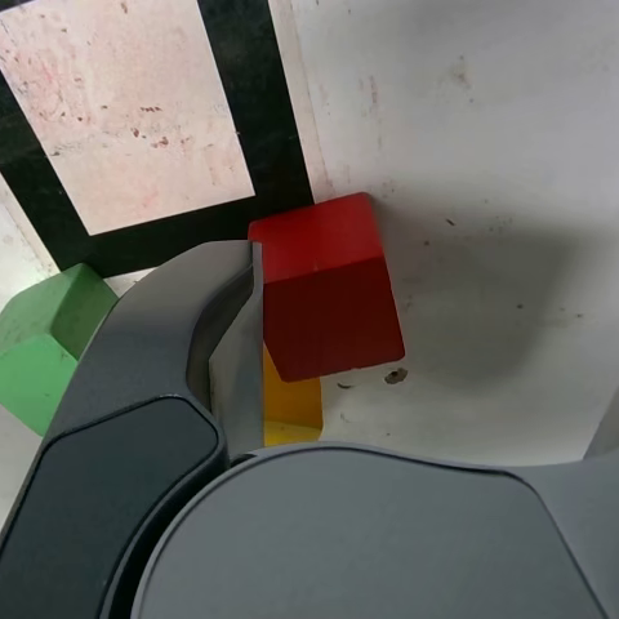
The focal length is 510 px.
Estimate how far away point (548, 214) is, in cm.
16.3
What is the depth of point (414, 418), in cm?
22.8
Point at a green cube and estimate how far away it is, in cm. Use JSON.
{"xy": [25, 360], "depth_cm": 16.3}
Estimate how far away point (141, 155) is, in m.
0.158
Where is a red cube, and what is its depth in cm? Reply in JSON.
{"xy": [312, 312], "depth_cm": 14.2}
